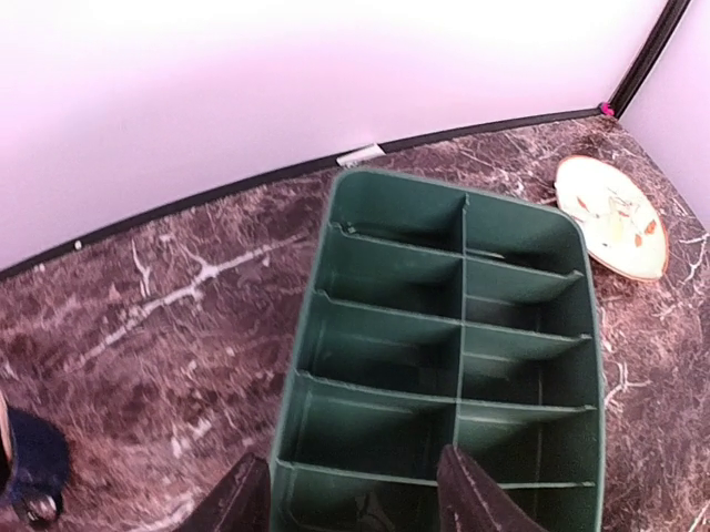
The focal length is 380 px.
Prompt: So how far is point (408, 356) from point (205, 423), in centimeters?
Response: That's roughly 18.4 cm.

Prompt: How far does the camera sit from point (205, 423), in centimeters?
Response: The camera is 28.7 cm from point (205, 423).

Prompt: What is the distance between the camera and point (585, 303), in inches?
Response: Point (585, 303) sits about 11.1 in away.

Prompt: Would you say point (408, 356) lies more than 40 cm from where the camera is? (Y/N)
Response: N

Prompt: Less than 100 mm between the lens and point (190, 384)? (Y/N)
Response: N

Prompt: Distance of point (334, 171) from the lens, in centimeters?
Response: The camera is 43.1 cm from point (334, 171).

